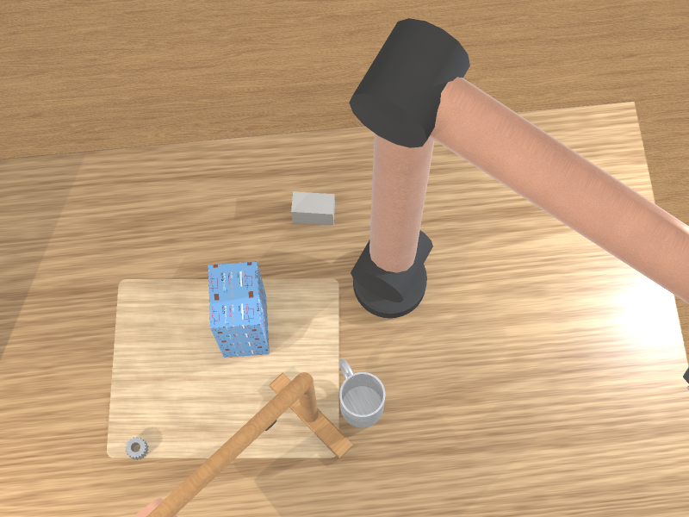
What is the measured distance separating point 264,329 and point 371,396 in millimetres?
203

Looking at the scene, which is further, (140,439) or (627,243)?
(140,439)

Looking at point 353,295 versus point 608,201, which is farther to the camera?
point 353,295

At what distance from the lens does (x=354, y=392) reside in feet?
5.63

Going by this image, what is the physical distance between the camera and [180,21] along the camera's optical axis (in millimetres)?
2955

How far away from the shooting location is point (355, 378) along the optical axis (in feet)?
5.45

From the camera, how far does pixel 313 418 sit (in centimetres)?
166.5

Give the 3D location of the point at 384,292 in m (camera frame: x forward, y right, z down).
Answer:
(1.657, 0.061, 0.052)

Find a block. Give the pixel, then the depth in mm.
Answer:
(313,208), 1769 mm

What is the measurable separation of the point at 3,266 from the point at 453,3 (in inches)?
63.68

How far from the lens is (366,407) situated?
5.602 ft

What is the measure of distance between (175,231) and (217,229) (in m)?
0.07

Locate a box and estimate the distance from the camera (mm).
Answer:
(238,308), 1580 mm

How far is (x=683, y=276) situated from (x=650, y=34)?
1.94 m

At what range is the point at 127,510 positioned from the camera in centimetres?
166.3

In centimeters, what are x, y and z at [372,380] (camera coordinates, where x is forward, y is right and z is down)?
(166.2, 4.3, 18.6)

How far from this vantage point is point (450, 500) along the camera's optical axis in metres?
1.66

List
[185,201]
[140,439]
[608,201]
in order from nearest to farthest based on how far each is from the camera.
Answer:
[608,201], [140,439], [185,201]

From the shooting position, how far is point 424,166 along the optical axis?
1.27m
